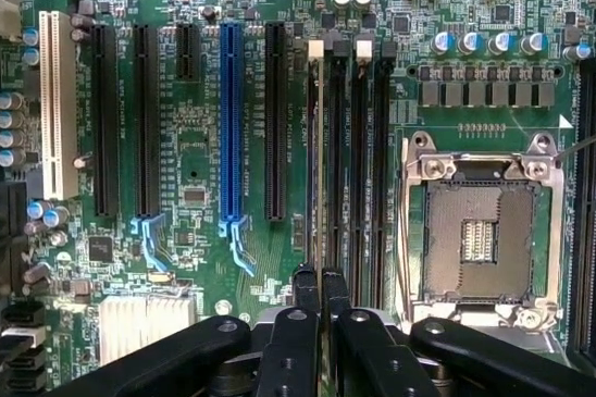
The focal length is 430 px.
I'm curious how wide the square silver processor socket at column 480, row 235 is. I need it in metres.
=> 0.048 m
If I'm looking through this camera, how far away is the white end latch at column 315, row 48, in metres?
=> 0.181 m
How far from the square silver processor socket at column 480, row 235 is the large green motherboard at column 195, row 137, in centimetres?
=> 14.2 cm
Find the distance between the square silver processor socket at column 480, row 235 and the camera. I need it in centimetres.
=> 19.9 cm
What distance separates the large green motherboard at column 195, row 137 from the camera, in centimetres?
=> 20.5 cm
